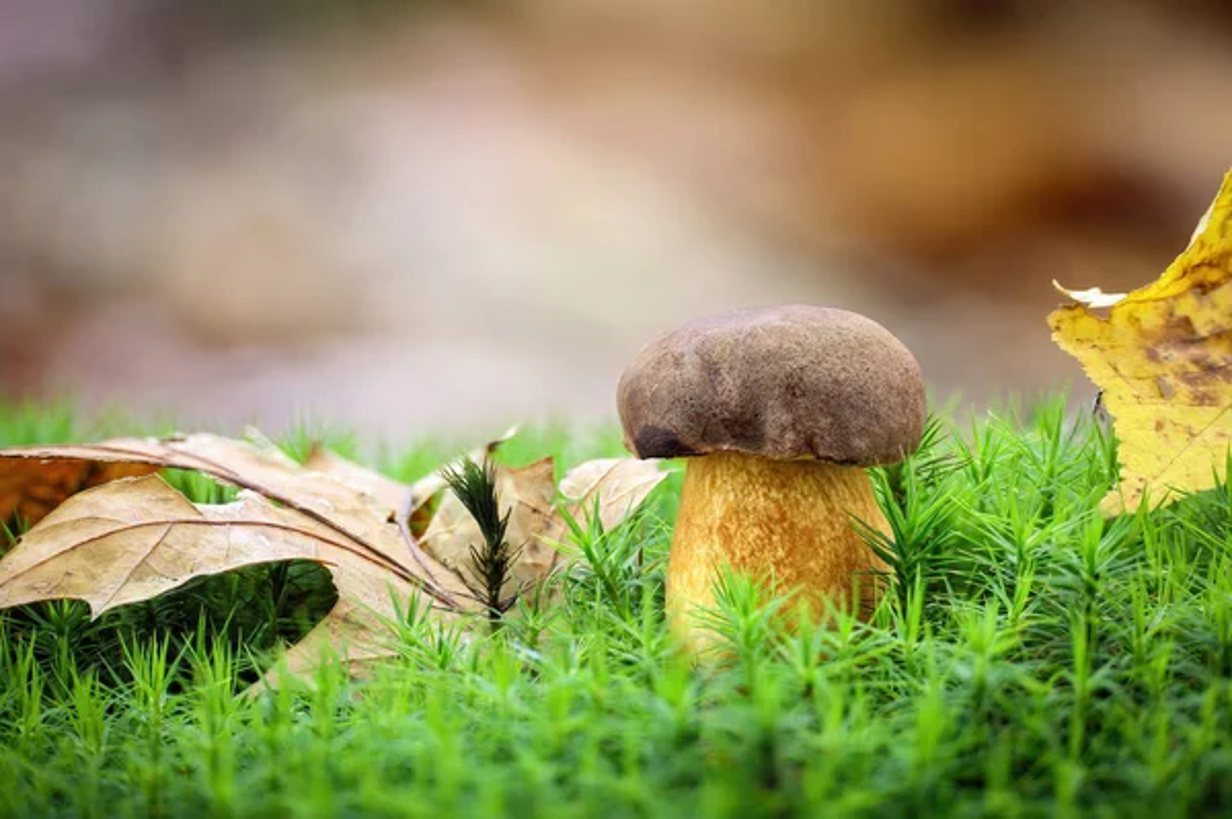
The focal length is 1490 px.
Query: is the mushroom stem near 771,532 thinner than 9 centimetres across
Yes or no?
Result: yes
Query: What's the mushroom's width? Round it.
Result: From the image, the width of the mushroom is estimated at 6 centimetres.
Query: What does the mushroom cap near 777,391 measure lengthwise? Round it.
Result: The actual length of the mushroom cap near 777,391 is close to 6 centimetres.
